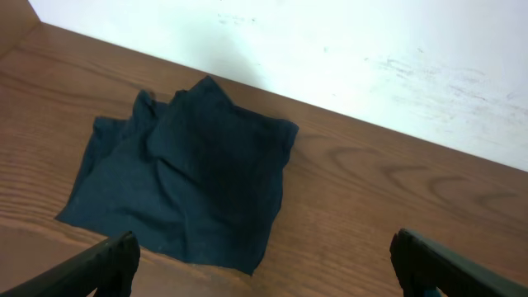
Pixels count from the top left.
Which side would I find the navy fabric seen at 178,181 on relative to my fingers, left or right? left
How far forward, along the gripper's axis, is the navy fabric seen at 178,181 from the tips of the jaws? 249 millimeters
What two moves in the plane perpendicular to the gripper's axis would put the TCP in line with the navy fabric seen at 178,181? left 124 millimeters, down 136 millimeters
